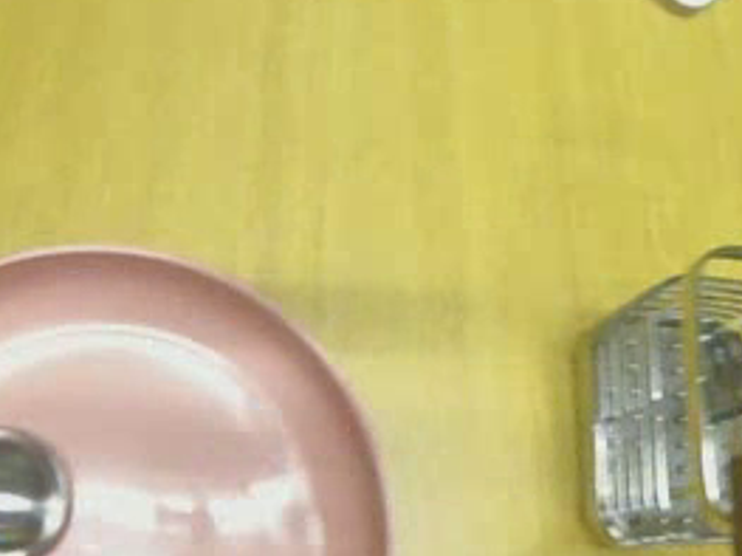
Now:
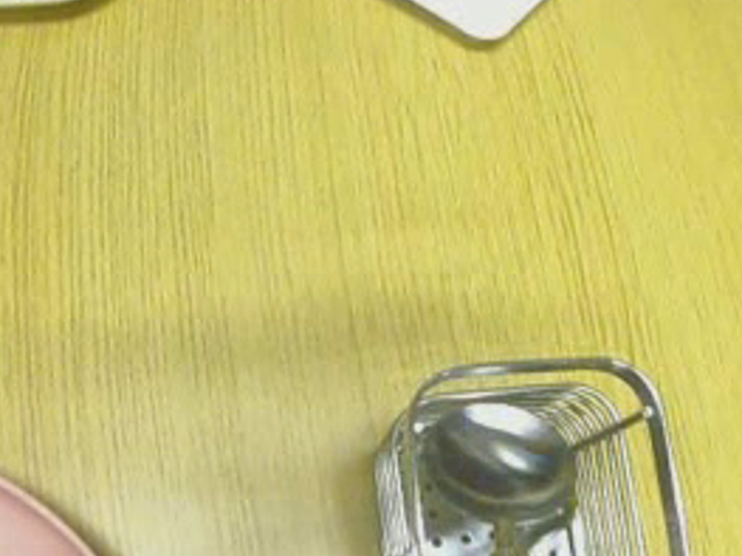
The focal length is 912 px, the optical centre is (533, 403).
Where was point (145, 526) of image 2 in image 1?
[367, 373]
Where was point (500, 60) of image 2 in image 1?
[695, 26]
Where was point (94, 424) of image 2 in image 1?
[329, 274]
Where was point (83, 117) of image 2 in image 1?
[335, 4]
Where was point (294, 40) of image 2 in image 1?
out of view
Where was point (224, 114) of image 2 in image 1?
[464, 27]
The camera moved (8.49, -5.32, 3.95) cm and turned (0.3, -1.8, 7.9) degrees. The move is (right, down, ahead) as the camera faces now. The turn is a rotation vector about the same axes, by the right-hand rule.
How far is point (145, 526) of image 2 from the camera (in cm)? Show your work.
In image 1: (367, 373)
Lens distortion: too large to triangulate
Estimated depth ≈ 30.0 cm
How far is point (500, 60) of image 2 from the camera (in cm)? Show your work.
In image 1: (695, 26)
Lens distortion: too large to triangulate
Estimated depth ≈ 40.8 cm
